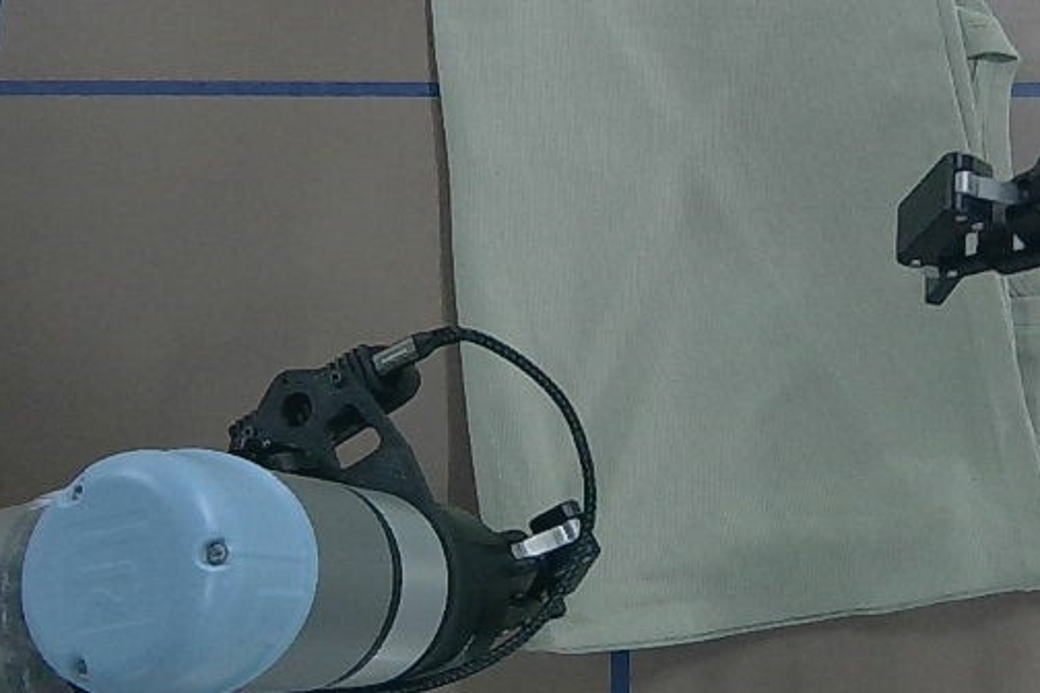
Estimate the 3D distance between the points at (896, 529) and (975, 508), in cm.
4.5
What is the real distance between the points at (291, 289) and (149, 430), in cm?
11.2
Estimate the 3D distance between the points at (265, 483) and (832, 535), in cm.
40.1
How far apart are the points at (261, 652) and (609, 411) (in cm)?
38.5
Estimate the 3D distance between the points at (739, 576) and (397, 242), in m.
0.282
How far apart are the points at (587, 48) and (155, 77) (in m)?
0.269
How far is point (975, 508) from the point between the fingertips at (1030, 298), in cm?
16.3
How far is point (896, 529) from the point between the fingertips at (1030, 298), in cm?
17.4
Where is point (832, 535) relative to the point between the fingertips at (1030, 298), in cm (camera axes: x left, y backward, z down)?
8.0, -11.0, 13.2
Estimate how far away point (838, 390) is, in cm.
82.4
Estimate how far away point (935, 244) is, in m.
0.608
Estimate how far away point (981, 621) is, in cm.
78.8
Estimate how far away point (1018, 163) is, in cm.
88.5
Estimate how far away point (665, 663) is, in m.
0.777
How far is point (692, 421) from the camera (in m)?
0.817
